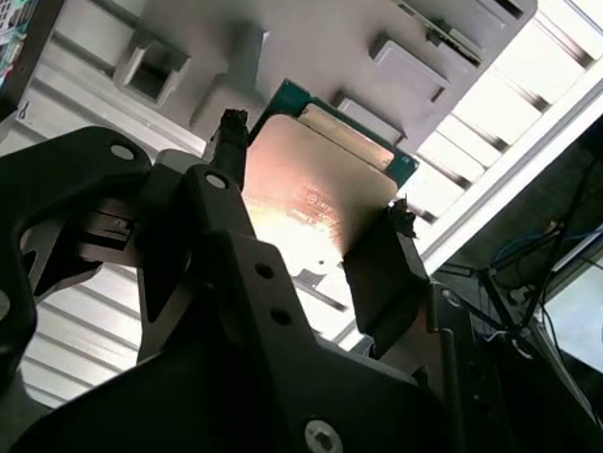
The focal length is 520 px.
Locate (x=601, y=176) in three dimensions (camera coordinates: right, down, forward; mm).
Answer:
(769, -130, 1376)

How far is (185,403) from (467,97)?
36.7cm

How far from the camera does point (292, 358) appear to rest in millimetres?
72

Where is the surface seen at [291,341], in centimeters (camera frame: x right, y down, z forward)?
(-0.2, 1.6, 7.5)

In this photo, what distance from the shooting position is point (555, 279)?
1.387m

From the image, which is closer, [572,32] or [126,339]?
[572,32]

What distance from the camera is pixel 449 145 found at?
16.07 inches

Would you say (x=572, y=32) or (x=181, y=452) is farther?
(x=572, y=32)

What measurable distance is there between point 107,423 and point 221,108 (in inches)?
7.44

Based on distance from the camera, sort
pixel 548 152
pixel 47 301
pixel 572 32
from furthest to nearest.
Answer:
1. pixel 47 301
2. pixel 548 152
3. pixel 572 32

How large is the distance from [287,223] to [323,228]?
0.011 metres

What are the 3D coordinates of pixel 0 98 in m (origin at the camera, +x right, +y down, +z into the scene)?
(-0.212, -0.090, 0.350)

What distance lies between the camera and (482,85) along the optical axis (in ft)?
1.256

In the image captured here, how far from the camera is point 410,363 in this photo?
0.106m

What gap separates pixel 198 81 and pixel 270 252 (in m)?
0.302

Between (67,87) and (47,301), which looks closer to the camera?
(67,87)

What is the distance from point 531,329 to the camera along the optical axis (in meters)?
1.220

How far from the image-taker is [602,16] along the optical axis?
36.1 centimetres

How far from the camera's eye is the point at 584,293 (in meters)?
1.420

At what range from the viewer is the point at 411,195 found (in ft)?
1.416

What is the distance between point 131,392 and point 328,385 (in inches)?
1.03

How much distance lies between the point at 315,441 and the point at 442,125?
0.365 metres

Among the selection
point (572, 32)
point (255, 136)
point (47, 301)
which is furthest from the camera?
point (47, 301)
